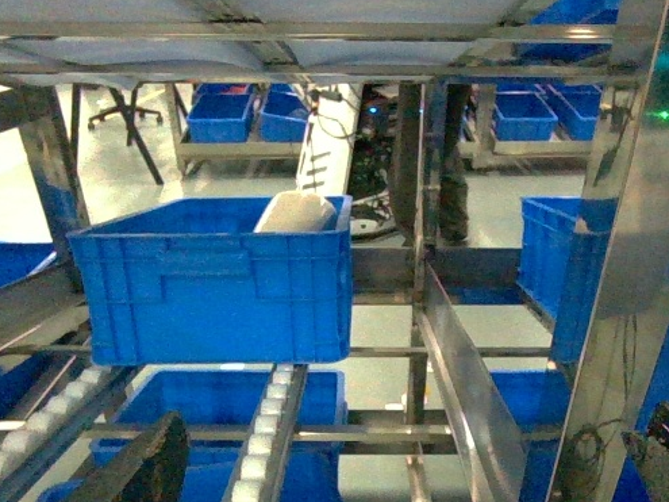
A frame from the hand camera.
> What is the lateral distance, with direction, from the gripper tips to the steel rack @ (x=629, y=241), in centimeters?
10 cm to the right
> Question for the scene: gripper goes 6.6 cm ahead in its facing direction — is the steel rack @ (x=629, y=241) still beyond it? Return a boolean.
True
